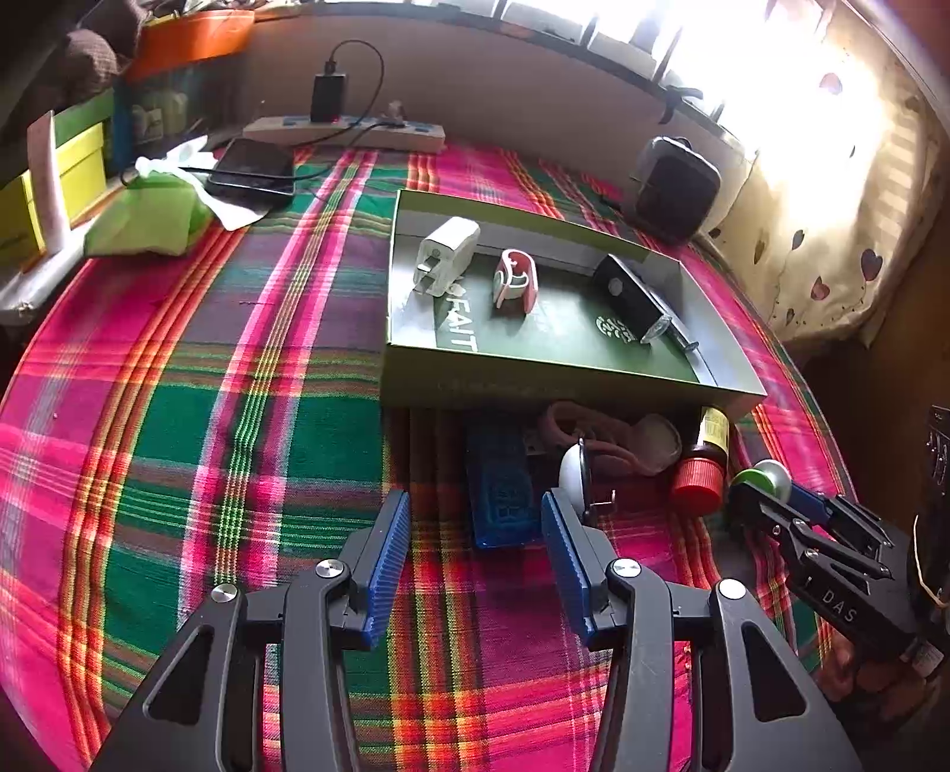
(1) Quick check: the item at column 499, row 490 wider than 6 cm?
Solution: no
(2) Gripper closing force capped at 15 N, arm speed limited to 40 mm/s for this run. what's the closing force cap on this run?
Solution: 15 N
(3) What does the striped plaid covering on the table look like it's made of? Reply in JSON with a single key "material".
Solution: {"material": "woven fabric"}
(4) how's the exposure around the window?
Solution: It's blown out to white at the upper right, where bright daylight comes in.
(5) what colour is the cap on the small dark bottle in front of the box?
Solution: red
